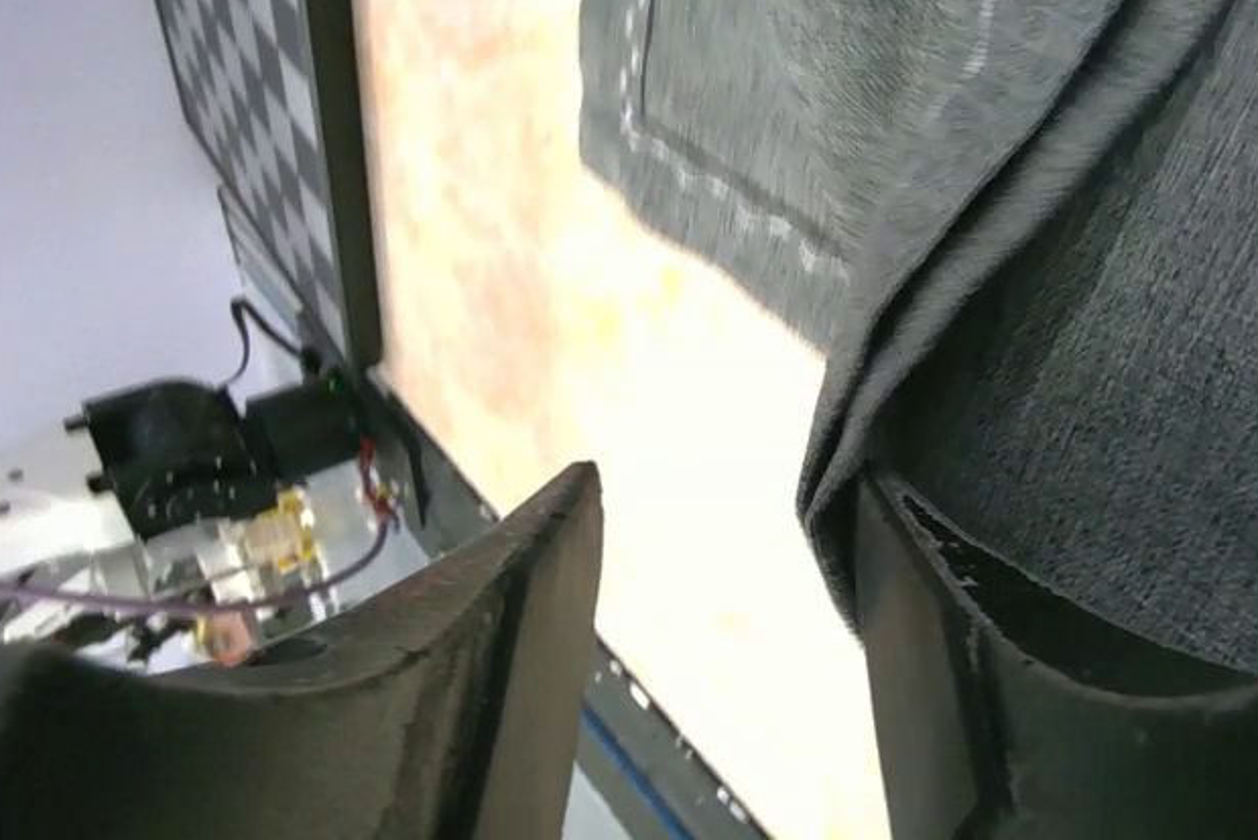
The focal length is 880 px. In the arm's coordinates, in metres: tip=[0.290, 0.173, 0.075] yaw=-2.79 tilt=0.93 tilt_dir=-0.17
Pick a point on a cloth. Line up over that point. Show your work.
Cloth: at (1128, 137)
Where the gripper would land: (944, 375)
Gap right in the picture ≈ 0.033 m
Gap up in the picture ≈ 0.056 m
Picture right, in the arm's axes = (cos(yaw), sin(yaw)) = (cos(-2.79), sin(-2.79)) = (-0.939, -0.344)
Picture up, in the arm's axes = (-sin(yaw), cos(yaw)) = (0.344, -0.939)
Move = gap right * picture right + gap up * picture up = 0.033 * (-0.939, -0.344) + 0.056 * (0.344, -0.939) = (-0.012, -0.064) m
Target = tip + move = (0.290, 0.173) + (-0.012, -0.064) = (0.278, 0.109) m
Distance to move = sqrt((-0.012)^2 + (-0.064)^2) = 0.065 m
Lined up before moving (within 0.02 m)? 0.065 >= 0.02, so no
